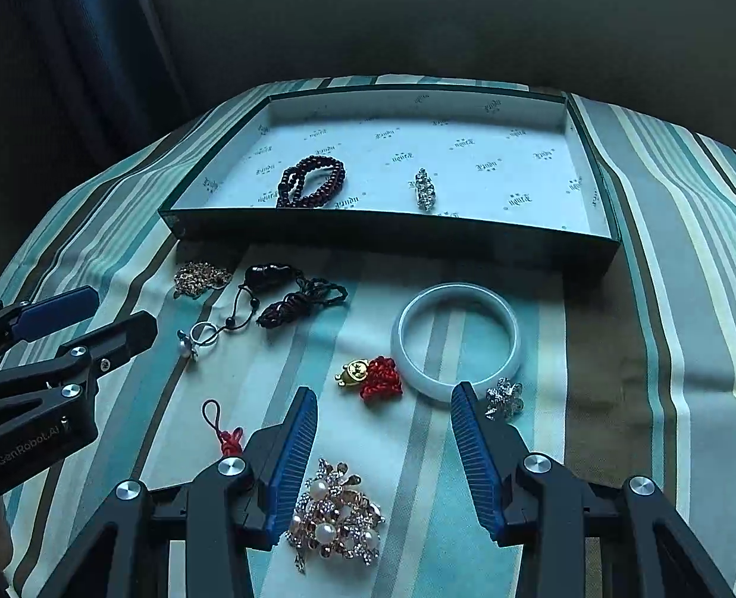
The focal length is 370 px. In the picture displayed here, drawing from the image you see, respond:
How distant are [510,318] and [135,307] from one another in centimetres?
26.4

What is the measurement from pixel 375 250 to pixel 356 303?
4.0cm

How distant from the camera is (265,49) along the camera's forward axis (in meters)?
0.680

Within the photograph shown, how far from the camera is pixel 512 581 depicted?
0.366ft

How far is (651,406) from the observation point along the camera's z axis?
5.56 inches

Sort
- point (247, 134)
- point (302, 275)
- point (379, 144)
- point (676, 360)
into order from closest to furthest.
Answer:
point (676, 360), point (302, 275), point (379, 144), point (247, 134)

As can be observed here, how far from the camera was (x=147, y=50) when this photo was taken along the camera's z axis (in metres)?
0.603

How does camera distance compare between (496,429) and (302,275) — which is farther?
(302,275)

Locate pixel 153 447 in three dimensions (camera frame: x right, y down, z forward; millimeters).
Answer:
(-127, 86, 174)

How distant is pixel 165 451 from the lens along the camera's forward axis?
0.172 m

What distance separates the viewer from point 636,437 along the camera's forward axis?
134mm

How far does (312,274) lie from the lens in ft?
0.763

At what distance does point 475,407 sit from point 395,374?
0.075m

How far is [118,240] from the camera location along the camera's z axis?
1.011ft

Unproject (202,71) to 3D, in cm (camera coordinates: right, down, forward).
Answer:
(-44.3, -60.0, 75.4)

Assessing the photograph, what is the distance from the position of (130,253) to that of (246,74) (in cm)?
68.9

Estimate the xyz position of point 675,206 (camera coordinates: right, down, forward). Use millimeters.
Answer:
(265, -83, 224)

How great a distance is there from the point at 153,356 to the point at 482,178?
10.79 inches

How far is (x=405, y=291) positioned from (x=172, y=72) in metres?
0.927

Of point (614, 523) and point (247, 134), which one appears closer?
point (614, 523)

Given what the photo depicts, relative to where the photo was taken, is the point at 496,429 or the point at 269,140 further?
the point at 269,140

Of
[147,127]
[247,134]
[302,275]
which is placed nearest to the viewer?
[302,275]

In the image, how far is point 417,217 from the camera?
0.198m
